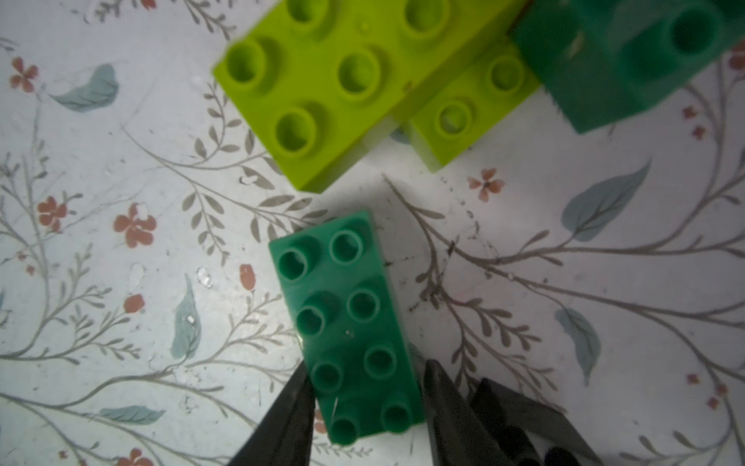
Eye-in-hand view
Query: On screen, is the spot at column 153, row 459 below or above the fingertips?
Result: below
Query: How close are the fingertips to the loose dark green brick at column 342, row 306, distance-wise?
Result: 36 millimeters
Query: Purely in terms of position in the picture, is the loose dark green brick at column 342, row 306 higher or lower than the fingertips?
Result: higher
